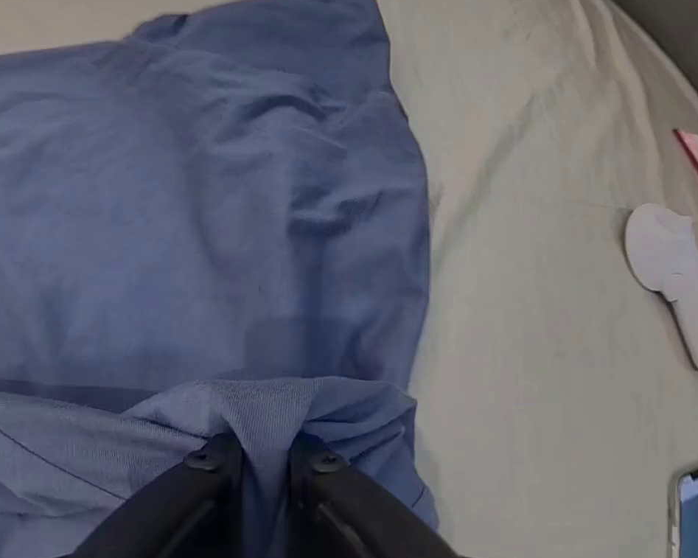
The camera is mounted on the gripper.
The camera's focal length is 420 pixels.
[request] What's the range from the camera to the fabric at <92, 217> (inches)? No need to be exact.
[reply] It's 8in away.
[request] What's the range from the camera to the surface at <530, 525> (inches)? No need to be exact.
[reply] It's 7in away.
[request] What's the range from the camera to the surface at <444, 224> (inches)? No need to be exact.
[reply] It's 10in away.
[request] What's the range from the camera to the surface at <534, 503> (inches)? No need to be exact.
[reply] It's 8in away.
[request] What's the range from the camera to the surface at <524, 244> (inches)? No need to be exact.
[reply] It's 10in away.
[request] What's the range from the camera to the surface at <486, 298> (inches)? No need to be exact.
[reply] It's 9in away.
